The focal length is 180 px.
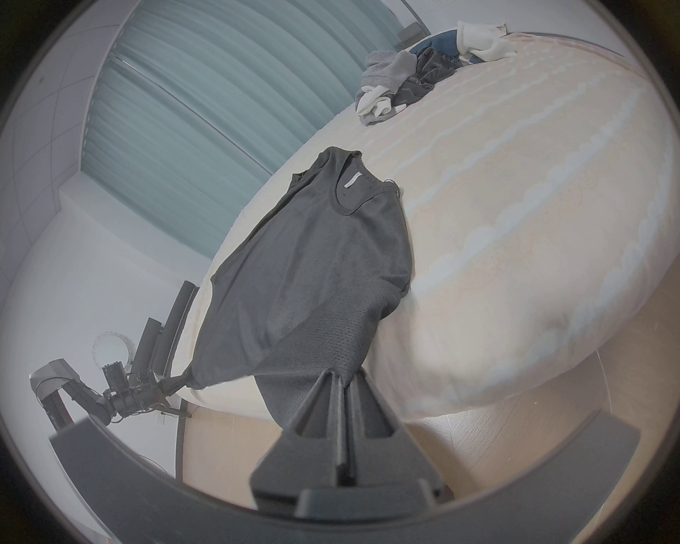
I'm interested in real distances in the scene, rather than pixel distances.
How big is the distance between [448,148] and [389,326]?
0.656 feet

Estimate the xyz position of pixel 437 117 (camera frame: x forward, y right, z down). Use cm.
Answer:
(20.7, 15.0, -23.5)

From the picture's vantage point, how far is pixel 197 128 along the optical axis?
43.03 inches

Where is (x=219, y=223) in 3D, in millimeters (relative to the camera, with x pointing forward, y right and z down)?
(1921, -1439, -576)

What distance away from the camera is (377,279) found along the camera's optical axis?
131 mm

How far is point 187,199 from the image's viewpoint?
1594 millimetres

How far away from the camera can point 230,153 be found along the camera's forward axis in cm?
134.1

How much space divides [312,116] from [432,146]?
5.031ft

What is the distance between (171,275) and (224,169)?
1.51m

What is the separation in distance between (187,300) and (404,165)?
262.0 centimetres

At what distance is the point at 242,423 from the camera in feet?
2.56

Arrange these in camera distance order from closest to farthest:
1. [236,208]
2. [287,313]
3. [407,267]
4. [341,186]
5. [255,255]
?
[407,267]
[287,313]
[341,186]
[255,255]
[236,208]

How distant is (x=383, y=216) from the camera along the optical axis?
0.529 feet

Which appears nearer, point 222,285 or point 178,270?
point 222,285

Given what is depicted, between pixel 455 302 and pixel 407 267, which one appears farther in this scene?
pixel 407 267

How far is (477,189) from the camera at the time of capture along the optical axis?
0.384 feet

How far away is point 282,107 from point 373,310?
1730 mm

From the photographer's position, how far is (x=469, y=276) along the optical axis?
0.320ft

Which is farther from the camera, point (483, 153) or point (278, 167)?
point (278, 167)

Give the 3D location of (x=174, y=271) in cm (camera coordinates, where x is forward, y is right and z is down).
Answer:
(186.7, -211.9, 0.0)

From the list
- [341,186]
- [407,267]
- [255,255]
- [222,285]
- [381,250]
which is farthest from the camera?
[222,285]

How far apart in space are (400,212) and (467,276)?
0.274 ft

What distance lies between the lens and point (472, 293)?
0.09 metres
